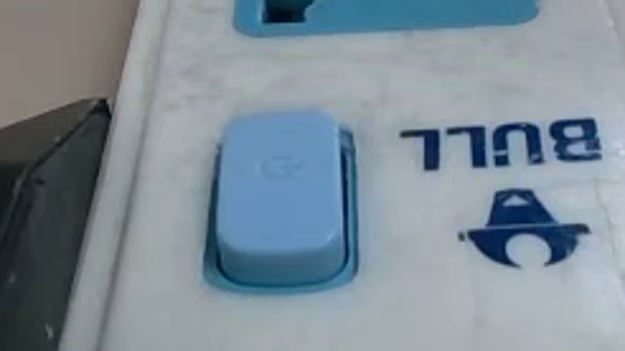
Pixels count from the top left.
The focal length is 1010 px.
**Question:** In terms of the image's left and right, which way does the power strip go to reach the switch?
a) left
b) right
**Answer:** a

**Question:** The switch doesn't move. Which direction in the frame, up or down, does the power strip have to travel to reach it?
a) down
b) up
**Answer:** b

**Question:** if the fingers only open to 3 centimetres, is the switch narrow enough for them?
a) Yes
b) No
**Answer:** a

